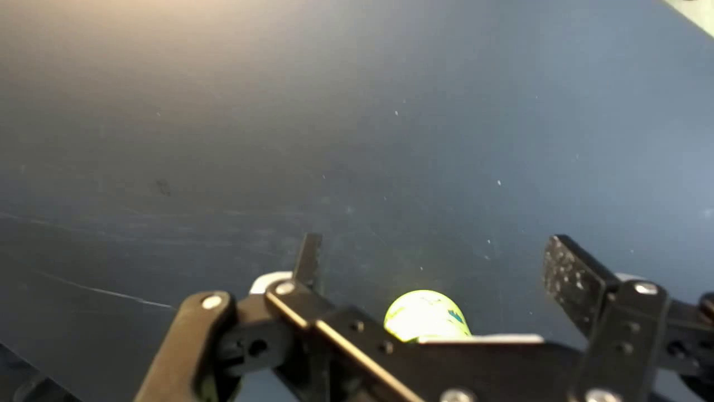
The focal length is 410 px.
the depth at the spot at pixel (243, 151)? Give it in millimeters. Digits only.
417
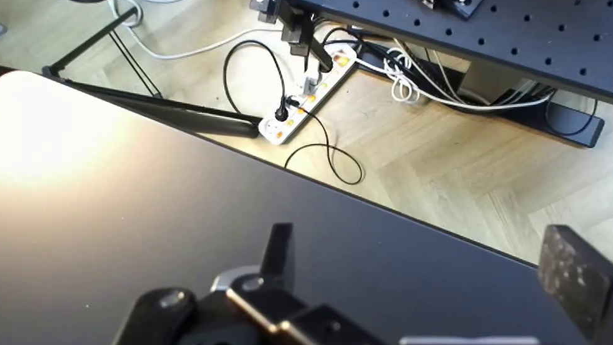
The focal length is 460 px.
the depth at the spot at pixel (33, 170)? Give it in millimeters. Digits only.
545
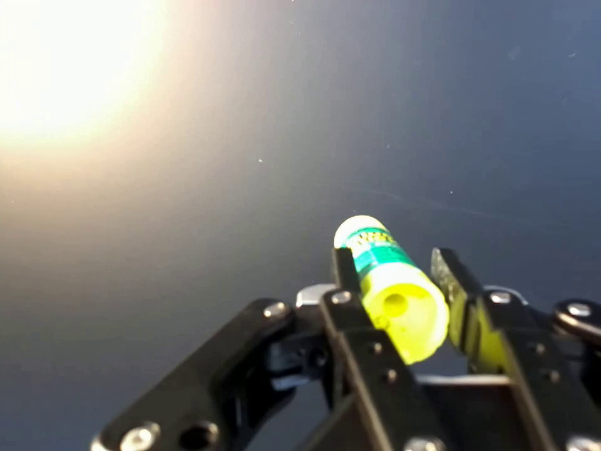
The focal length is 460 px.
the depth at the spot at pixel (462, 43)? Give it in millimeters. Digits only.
317
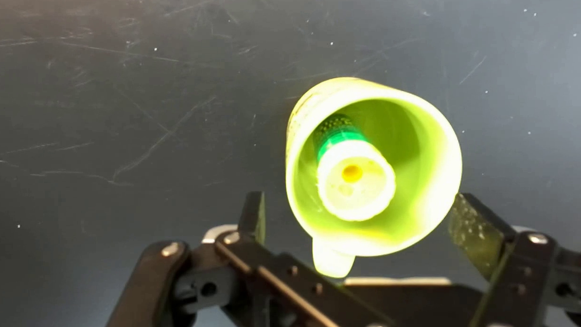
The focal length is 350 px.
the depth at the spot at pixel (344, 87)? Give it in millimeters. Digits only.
196
